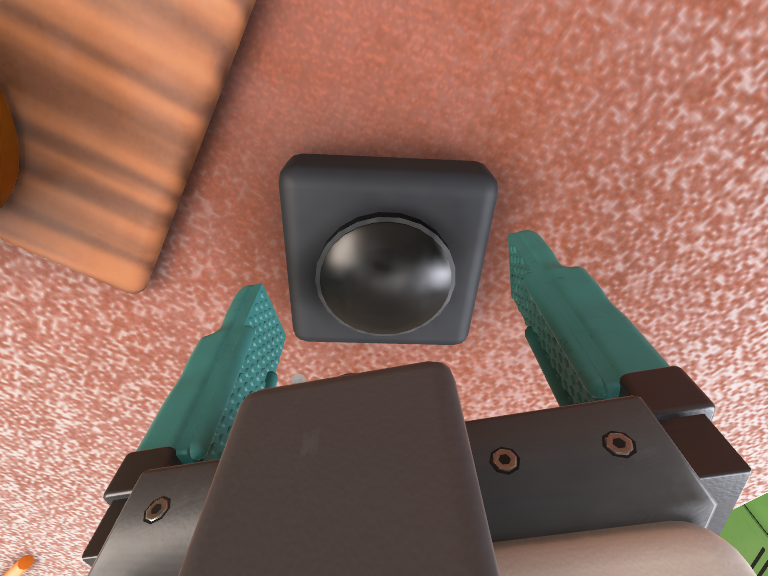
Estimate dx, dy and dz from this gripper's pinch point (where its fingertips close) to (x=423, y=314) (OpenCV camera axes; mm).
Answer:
(15, 11, 15)

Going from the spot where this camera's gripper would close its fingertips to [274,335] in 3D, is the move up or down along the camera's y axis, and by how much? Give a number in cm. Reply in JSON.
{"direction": "down", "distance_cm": 1.9}

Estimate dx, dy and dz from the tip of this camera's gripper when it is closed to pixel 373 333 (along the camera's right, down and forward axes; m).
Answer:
(-0.007, 0.021, 0.027)

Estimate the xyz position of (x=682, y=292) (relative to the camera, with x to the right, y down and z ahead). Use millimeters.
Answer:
(166, 3, 221)

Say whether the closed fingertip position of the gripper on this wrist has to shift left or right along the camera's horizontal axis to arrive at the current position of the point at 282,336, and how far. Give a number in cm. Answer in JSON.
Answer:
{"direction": "left", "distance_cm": 4.4}

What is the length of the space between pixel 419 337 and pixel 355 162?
8.8 cm

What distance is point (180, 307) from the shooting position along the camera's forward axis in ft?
0.72

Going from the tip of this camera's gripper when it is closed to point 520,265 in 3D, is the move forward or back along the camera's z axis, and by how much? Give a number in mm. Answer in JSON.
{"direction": "back", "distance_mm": 22}

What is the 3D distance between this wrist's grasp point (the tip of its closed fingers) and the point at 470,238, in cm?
4.1

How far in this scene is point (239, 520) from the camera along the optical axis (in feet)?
0.14

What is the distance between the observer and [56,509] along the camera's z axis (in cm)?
32.9

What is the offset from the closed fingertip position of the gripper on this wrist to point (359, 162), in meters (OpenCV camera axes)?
(-0.012, -0.051, 0.002)

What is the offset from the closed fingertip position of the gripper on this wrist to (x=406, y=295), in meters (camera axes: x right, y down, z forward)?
(0.008, 0.003, 0.007)

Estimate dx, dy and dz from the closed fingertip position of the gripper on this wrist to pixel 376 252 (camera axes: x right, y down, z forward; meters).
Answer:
(-0.005, -0.014, -0.004)

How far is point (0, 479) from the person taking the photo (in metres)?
0.30

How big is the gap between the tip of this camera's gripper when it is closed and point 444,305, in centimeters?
3.2

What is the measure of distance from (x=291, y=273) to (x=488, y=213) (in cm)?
8.9

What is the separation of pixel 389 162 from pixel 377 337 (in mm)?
83

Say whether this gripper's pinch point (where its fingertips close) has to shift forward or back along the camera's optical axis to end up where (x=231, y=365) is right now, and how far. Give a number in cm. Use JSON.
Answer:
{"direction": "back", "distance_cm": 4.1}

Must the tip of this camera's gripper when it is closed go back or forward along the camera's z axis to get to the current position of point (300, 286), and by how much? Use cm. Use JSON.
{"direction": "forward", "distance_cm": 2.0}
